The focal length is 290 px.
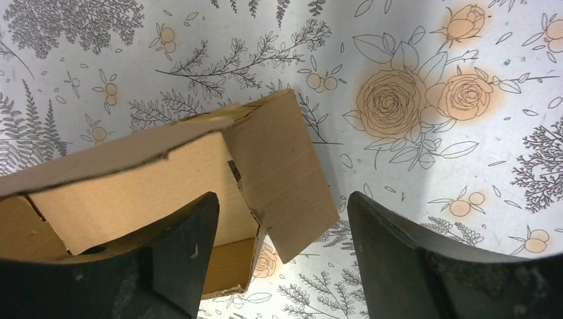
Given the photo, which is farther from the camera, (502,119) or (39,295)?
(502,119)

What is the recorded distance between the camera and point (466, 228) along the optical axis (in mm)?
177

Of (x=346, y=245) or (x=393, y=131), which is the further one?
(x=346, y=245)

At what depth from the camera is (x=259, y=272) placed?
215mm

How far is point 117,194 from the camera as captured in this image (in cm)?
21.0

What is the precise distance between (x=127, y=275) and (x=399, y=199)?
6.32 inches

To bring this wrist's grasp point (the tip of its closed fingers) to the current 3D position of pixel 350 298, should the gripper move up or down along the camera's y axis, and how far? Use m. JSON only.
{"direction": "down", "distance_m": 0.078}

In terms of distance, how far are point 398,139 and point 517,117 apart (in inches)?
2.53

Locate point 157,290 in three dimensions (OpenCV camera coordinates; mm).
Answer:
(-36, 36, 80)

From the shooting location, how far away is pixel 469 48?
15.9cm

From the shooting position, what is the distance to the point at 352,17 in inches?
6.63

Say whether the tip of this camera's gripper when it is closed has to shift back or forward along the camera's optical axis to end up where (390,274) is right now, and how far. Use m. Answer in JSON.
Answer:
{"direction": "back", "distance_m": 0.057}

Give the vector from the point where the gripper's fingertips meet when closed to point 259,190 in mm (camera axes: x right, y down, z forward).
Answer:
(-12, -4, 0)

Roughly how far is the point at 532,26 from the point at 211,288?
0.23 metres

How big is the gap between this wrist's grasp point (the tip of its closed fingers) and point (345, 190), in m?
0.06

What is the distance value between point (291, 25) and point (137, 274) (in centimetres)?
16.0

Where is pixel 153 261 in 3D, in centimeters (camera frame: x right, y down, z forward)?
(-3.6, 2.7, 7.8)

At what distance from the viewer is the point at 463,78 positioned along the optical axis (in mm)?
162

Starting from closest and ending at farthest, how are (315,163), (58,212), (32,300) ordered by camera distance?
(32,300) → (315,163) → (58,212)

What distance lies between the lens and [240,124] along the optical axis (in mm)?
139

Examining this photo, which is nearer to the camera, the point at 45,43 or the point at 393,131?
the point at 393,131

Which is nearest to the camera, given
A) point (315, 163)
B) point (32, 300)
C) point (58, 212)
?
point (32, 300)

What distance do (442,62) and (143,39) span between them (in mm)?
194

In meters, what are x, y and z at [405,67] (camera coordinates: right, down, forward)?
(0.071, -0.056, 0.167)

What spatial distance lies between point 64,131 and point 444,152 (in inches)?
11.00

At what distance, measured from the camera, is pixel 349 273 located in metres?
0.20

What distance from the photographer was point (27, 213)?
0.22 m
